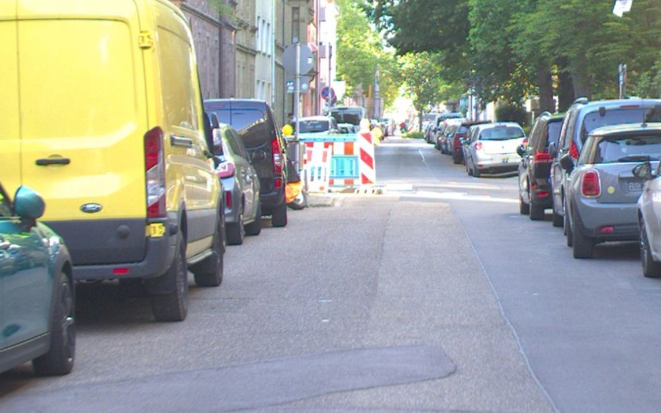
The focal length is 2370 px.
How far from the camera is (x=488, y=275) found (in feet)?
75.2

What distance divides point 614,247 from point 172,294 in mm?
9490

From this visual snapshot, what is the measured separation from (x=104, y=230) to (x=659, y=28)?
185ft

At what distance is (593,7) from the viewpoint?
72.0m

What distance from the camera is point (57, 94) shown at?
16.7m

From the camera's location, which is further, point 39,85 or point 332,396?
point 39,85

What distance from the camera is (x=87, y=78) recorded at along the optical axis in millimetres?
16675

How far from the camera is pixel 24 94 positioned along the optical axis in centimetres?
1669

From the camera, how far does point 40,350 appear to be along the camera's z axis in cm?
1387

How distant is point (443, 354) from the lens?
14979mm

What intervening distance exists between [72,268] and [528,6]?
217ft

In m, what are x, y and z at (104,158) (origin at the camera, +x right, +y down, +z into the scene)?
(-1.57, -0.33, 16.64)

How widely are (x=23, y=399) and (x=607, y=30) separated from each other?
6077 cm

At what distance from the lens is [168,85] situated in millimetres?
16716

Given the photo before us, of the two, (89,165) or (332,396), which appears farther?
(89,165)

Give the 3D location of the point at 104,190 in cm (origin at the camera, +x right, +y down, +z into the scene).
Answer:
(-157, -11, 1662)

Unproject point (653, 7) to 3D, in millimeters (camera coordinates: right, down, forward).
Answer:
(9865, -6045, 72171)

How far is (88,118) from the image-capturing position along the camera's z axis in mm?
16695

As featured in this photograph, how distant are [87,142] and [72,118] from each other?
20 cm

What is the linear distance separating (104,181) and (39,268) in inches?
153
